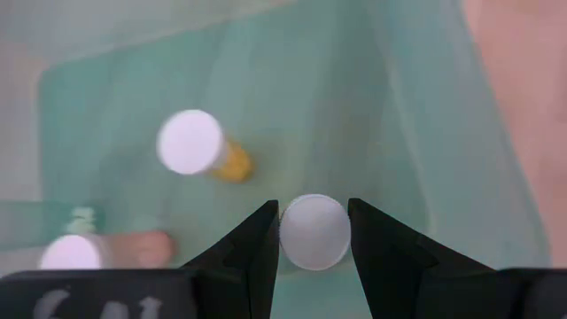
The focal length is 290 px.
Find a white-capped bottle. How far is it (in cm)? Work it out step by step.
Position in the image: (314, 231)
Edge pixels: (315, 194), (315, 270)
Span in the image = 270 - 194 = 76 px
Real span ≈ 2.6 cm
Distance from the camera = focal length × real span / span in the image = 290 × 2.6 / 76 = 9.9 cm
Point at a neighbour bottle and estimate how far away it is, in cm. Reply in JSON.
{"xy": [191, 143], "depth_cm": 10.9}
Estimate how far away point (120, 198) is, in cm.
17.8
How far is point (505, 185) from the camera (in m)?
0.153
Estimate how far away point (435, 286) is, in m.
0.052
